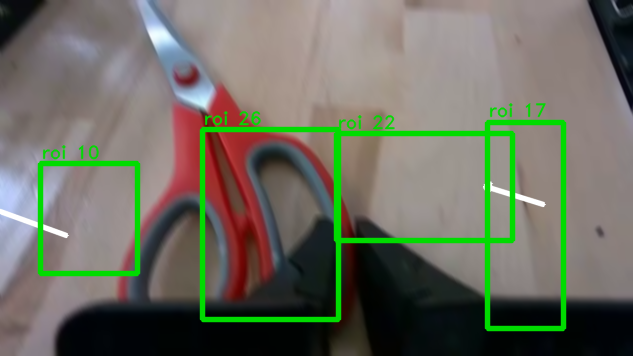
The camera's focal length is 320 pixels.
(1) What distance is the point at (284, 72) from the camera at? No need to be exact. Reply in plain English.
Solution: Depth: 13 centimeters.
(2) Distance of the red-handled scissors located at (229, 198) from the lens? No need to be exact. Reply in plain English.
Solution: It's roughly 11 centimeters from the lens.
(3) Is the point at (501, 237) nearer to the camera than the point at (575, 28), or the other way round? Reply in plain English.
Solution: The point at (501, 237), I think.
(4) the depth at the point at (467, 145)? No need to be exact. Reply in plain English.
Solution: Estimated at 11 centimeters.
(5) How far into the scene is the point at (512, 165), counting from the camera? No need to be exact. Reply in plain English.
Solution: I'd say 10 centimeters.
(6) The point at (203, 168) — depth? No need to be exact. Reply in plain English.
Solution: 11 centimeters.
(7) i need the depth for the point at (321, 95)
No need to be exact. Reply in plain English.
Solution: About 12 centimeters from the camera.
